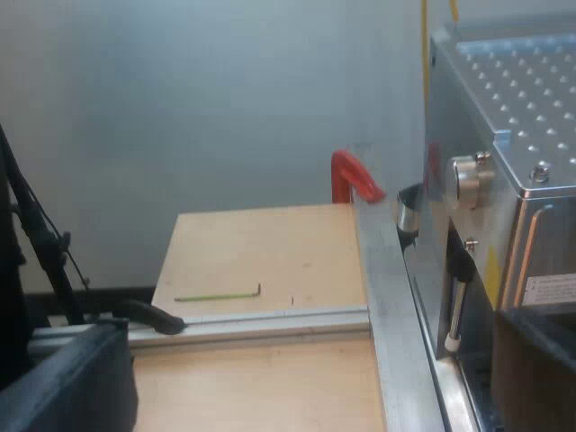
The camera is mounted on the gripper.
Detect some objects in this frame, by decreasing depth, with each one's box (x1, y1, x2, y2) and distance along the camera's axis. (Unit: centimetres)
1. red clamp: [331, 150, 385, 203], 80.1 cm
2. silver espresso machine: [405, 16, 576, 431], 34.2 cm

